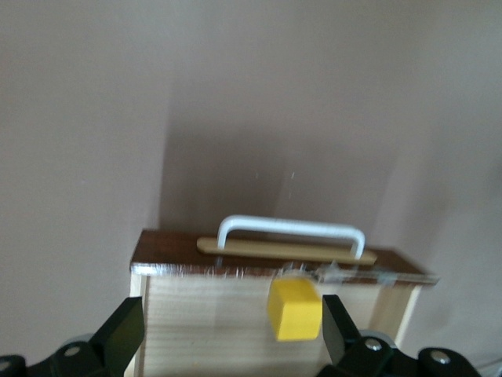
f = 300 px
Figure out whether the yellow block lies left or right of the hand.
right
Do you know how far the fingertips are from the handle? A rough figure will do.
15 cm
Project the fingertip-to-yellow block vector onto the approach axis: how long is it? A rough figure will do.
15 cm
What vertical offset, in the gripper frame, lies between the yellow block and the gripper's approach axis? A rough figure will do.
8 cm down
